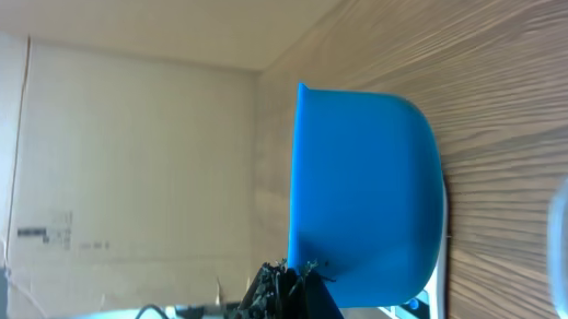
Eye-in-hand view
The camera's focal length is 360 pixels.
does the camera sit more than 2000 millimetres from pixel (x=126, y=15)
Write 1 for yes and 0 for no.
0
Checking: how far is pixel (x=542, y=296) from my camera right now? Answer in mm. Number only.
273
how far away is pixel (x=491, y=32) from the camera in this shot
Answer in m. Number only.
0.326
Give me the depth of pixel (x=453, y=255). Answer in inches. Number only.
14.2
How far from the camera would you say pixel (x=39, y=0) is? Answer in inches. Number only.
28.5
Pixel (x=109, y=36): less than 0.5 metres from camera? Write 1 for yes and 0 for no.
0
